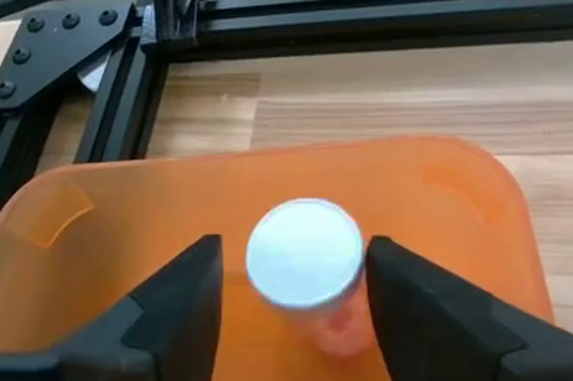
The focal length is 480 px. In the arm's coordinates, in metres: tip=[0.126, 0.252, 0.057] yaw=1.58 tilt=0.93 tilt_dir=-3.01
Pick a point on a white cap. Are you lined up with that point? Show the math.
White cap: at (302, 252)
Where the gripper would land if lowered vertically: (295, 255)
Error right in the image ≈ 0.002 m
Error up in the image ≈ -0.003 m
Image right, in the arm's axes = (cos(yaw), sin(yaw)) = (cos(1.58), sin(1.58)) = (-0.009, 1.000)
Image up, in the arm's axes = (-sin(yaw), cos(yaw)) = (-1.000, -0.009)
Move = error right × image right + error up × image up = 0.002 × (-0.009, 1.000) + (-0.003) × (-1.000, -0.009) = (0.003, 0.002) m
Goal = tip + move = (0.126, 0.252) + (0.003, 0.002) = (0.129, 0.254) m
Distance to move = √(0.003² + 0.002²) = 0.004 m
Lined up (within 0.02 m)? 0.004 < 0.02, so yes
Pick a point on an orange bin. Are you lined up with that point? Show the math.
Orange bin: at (145, 222)
Where the gripper would land if lowered vertically: (295, 255)
Error right in the image ≈ -0.047 m
Error up in the image ≈ 0.021 m
Image right, in the arm's axes = (cos(yaw), sin(yaw)) = (cos(1.58), sin(1.58)) = (-0.009, 1.000)
Image up, in the arm's axes = (-sin(yaw), cos(yaw)) = (-1.000, -0.009)
Move = error right × image right + error up × image up = -0.047 × (-0.009, 1.000) + 0.021 × (-1.000, -0.009) = (-0.021, -0.047) m
Goal = tip + move = (0.126, 0.252) + (-0.021, -0.047) = (0.105, 0.205) m
Distance to move = √((-0.021)² + (-0.047)²) = 0.051 m
Lined up (within 0.02 m)? 0.051 ≥ 0.02, so no
